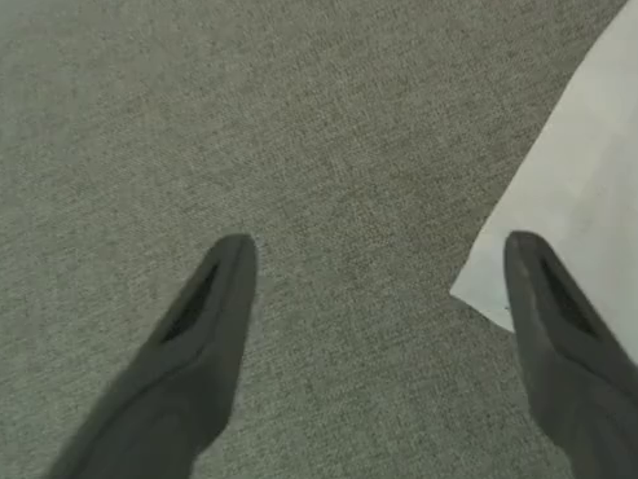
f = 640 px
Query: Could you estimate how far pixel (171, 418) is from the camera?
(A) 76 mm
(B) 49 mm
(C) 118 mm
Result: (A)
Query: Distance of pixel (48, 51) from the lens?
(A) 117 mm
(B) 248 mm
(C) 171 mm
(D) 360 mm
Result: (B)
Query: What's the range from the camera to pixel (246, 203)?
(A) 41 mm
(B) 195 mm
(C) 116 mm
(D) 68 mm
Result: (B)
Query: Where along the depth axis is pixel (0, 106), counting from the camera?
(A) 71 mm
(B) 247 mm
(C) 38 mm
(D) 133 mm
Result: (B)
